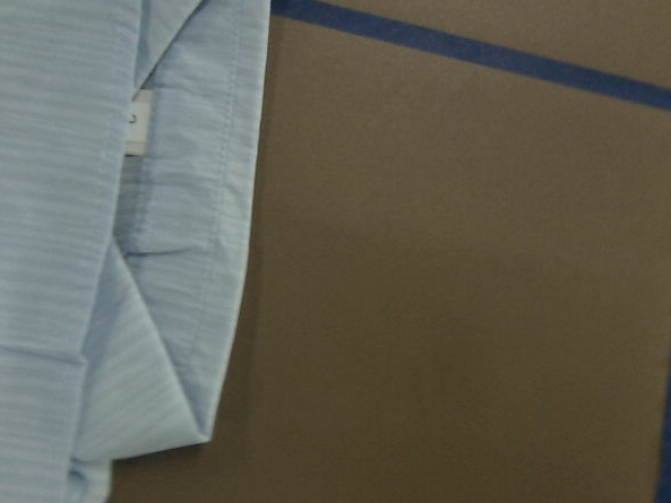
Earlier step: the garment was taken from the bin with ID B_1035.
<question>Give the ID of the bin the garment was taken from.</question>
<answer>The garment was taken from bin B_1035.</answer>
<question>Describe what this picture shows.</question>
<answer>A light blue striped piece of fabric, apparently a garment, lies folded on a brown surface marked with dark blue lines.</answer>
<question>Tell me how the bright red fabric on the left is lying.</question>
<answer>The fabric on the left is light blue, not red, and it lies partly folded over.</answer>
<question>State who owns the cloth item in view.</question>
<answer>Can't tell from the photo.</answer>
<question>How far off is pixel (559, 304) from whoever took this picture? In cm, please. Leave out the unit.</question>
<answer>21.4</answer>
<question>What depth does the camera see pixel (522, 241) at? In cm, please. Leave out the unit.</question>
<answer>21.4</answer>
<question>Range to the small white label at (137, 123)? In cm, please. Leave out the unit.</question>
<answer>19.4</answer>
